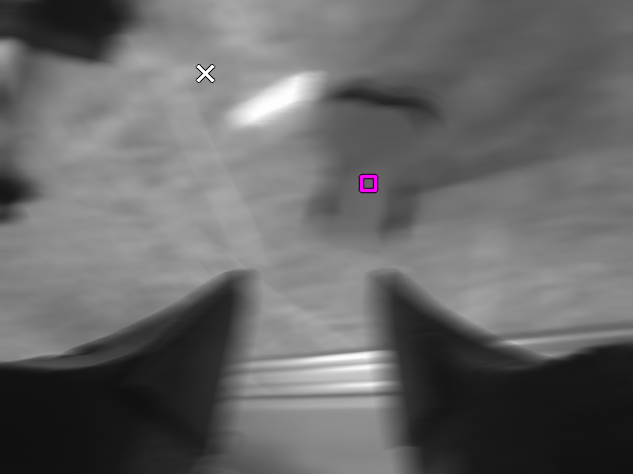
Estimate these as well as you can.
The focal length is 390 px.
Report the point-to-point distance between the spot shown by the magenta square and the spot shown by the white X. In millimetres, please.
Around 74 millimeters.
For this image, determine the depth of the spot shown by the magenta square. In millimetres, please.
Around 140 millimeters.
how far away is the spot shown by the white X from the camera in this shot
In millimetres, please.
Around 146 millimeters.
